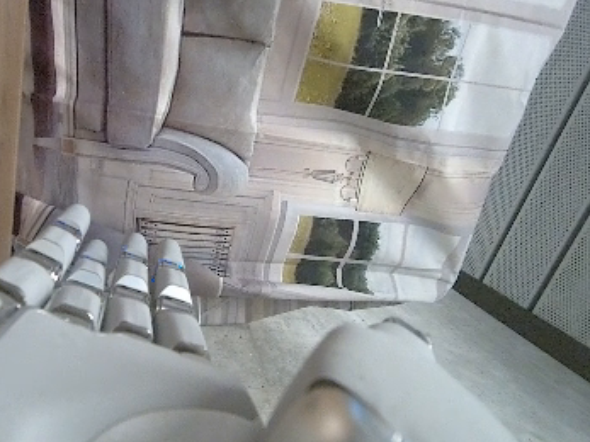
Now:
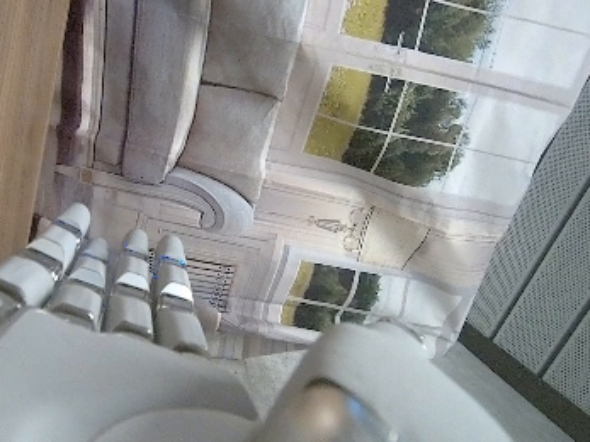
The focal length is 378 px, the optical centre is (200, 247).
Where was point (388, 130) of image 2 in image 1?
[382, 67]
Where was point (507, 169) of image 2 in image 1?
[502, 99]
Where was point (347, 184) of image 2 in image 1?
[342, 131]
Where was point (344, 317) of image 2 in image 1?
[345, 269]
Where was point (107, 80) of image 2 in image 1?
[81, 39]
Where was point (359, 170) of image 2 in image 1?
[353, 115]
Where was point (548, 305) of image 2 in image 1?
[534, 240]
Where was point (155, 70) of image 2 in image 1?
[132, 23]
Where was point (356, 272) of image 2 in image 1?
[355, 222]
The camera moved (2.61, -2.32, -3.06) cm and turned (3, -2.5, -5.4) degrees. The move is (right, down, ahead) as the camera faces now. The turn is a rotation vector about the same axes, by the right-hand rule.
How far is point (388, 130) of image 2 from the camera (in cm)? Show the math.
Same point in image 1: (382, 67)
Lens distortion: small, but non-square pixels can throw off triangulation
Depth by eye ≈ 65.2 cm
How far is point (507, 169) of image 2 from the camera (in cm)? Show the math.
Same point in image 1: (502, 99)
Lens distortion: small, but non-square pixels can throw off triangulation
Depth by eye ≈ 68.9 cm
